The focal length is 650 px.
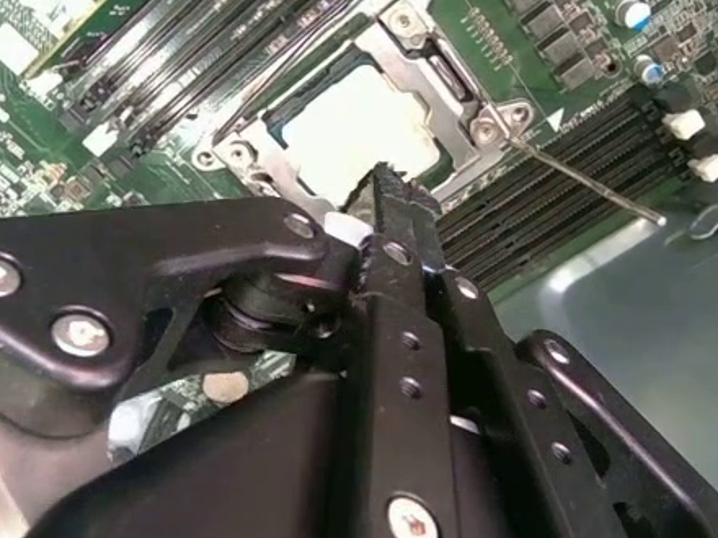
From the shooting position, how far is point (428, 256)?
13.5 centimetres

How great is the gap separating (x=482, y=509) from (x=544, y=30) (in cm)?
16.3

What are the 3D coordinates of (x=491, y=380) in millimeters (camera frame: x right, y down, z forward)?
(20, 16, 96)

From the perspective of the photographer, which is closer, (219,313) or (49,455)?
(49,455)

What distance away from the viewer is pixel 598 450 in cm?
10.5

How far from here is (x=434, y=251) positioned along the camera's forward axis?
0.451 feet

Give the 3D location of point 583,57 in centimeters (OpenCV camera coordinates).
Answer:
(7.1, -6.7, 20.4)

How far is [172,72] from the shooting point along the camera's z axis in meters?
0.204

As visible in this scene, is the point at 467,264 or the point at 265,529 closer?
the point at 265,529

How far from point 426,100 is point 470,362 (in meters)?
0.125

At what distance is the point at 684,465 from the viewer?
0.104m

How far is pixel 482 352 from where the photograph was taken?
0.332ft

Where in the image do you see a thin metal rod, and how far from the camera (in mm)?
[622, 199], 236 mm

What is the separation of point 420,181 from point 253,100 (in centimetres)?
6.3

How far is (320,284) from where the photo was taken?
0.364 feet

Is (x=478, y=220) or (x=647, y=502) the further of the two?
(x=478, y=220)

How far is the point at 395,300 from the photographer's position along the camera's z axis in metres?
0.102

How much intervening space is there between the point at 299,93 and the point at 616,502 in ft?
0.502
